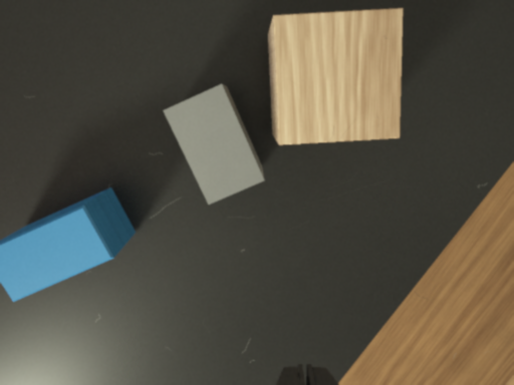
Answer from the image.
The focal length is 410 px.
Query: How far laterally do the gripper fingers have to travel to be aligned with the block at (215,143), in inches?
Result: 1.2 inches to the left
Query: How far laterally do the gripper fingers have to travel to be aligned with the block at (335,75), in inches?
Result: 0.8 inches to the right
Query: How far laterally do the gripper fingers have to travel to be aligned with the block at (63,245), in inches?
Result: 4.1 inches to the left
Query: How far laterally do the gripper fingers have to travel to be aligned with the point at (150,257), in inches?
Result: 3.0 inches to the left
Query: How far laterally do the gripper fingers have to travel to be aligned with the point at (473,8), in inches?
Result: 3.9 inches to the right
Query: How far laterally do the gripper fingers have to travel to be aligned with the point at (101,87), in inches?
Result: 3.8 inches to the left
